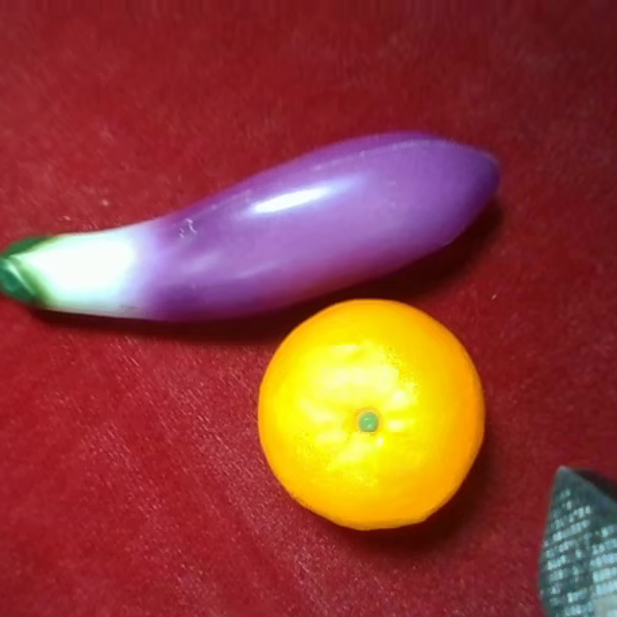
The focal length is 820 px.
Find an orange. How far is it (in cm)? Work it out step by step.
Location: (371, 401)
Opposite edges: (320, 514), (421, 312)
Apparent span = sqrt((421 - 320)**2 + (514 - 312)**2) = 226 px
Actual span ~ 7.2 cm
Distance = focal length * actual span / apparent span = 820 * 7.2 / 226 = 26.1 cm
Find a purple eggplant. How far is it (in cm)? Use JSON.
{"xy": [354, 209], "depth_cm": 27.1}
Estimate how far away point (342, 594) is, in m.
0.311
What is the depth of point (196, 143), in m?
0.330
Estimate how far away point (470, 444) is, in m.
0.247
